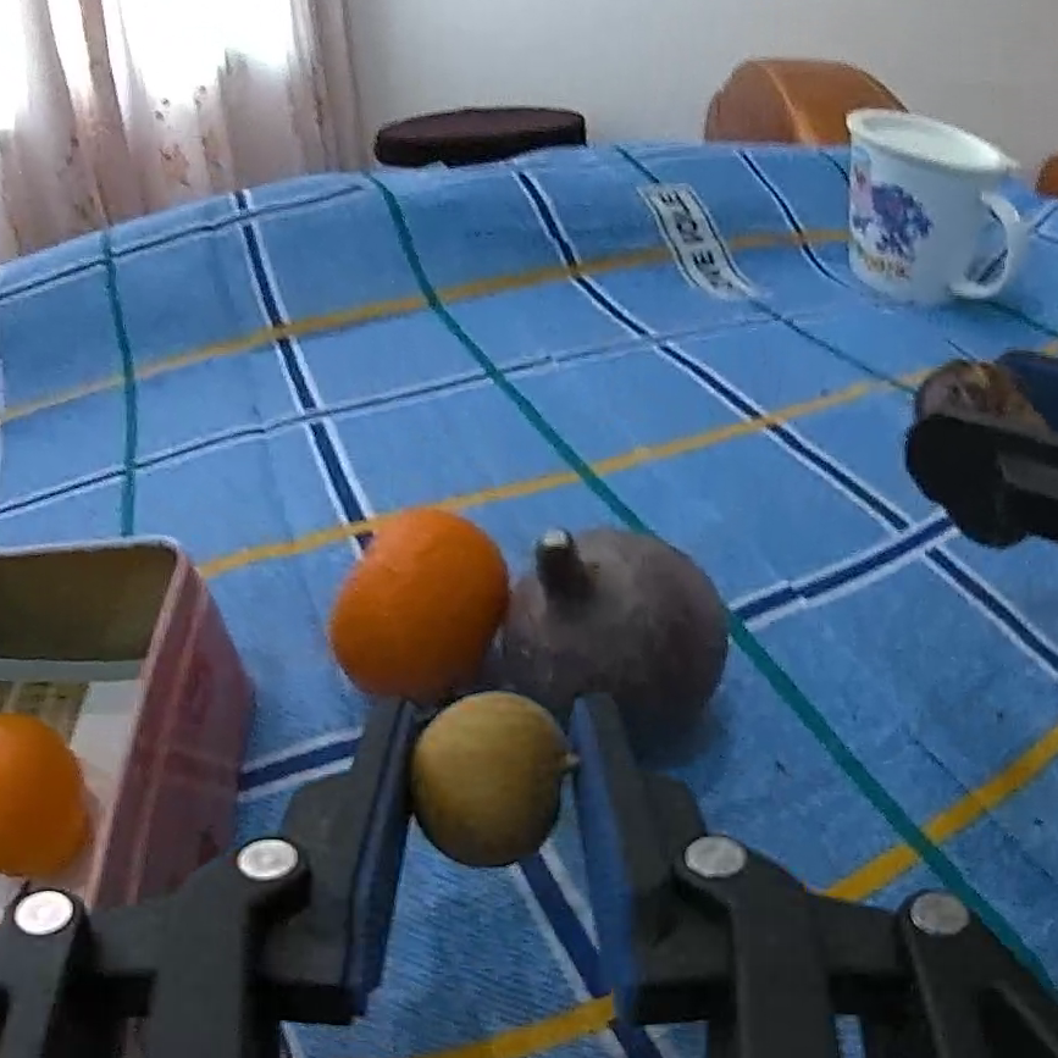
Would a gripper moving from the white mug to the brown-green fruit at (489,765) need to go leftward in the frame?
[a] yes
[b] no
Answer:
[a] yes
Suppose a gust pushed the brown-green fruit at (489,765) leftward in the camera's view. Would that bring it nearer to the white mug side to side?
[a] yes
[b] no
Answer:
[b] no
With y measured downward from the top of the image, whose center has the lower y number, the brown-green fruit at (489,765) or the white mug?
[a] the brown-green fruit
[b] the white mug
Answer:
[b] the white mug
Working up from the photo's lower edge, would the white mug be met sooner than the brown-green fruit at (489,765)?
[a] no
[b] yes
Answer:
[a] no
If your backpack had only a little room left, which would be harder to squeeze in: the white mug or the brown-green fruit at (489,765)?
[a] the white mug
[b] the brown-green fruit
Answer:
[a] the white mug
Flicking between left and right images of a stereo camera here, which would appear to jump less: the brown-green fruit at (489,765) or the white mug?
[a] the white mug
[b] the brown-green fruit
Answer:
[a] the white mug
